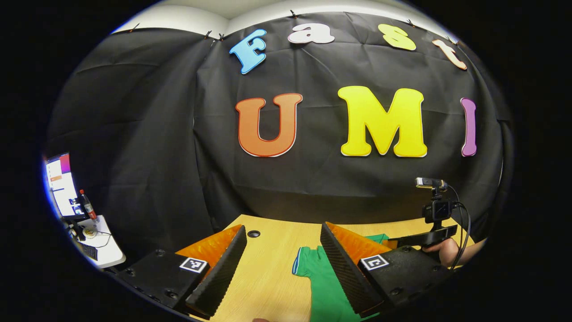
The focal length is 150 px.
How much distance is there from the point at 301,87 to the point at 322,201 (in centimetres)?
50.9

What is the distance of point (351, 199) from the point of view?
48.1 centimetres

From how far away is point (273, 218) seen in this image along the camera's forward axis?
593mm

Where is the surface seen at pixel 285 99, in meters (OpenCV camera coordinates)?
(0.005, -0.276, 0.502)

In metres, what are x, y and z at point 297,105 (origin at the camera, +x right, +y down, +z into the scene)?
(0.050, -0.241, 0.498)

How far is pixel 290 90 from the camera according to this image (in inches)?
19.73

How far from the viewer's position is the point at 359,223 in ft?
1.593

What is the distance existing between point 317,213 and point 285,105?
0.495m

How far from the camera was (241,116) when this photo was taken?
0.553 meters

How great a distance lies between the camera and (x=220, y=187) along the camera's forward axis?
2.108ft

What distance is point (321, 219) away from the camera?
0.529 meters

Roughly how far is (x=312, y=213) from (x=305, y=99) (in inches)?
19.97

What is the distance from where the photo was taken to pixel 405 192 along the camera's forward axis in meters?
0.413

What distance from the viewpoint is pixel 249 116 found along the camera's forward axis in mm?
547

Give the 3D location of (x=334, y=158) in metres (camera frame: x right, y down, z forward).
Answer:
(0.178, -0.013, 0.479)
